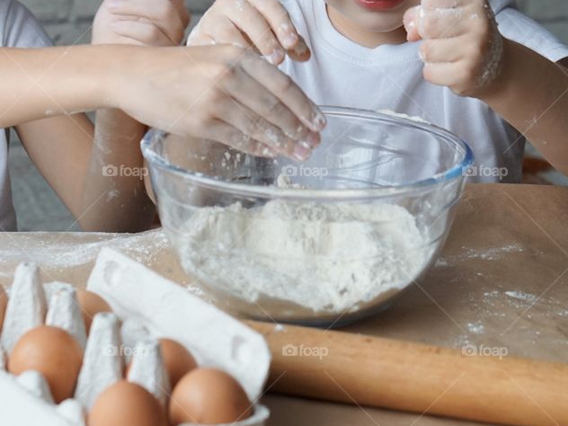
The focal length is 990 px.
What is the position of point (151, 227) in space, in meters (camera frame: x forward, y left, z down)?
(1.53, 0.20, 0.02)

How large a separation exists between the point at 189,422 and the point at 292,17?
3.26 ft

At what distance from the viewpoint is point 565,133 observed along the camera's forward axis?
1206 millimetres

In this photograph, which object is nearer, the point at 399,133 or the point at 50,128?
the point at 399,133

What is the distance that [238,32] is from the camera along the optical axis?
1140 millimetres

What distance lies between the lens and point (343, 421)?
744 mm

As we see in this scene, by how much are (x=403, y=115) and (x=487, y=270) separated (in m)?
0.19

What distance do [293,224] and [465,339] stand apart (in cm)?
18

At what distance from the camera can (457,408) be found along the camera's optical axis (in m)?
0.74

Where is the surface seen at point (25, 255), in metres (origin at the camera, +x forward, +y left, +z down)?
(1.03, 0.27, 0.04)

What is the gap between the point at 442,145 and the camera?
3.38ft

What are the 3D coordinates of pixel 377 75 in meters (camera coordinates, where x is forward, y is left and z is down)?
(1.50, -0.14, -0.21)

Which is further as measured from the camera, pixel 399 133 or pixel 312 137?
pixel 399 133

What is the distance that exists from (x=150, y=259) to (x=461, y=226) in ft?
1.16

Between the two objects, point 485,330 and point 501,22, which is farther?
point 501,22

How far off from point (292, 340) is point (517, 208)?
48cm

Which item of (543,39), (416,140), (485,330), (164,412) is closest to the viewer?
(164,412)

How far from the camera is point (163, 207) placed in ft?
3.05

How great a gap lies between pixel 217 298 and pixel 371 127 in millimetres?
295

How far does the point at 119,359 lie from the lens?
704 mm

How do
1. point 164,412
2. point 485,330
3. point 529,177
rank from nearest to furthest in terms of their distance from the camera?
point 164,412, point 485,330, point 529,177

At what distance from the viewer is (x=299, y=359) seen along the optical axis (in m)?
0.77

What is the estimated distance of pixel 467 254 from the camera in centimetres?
105
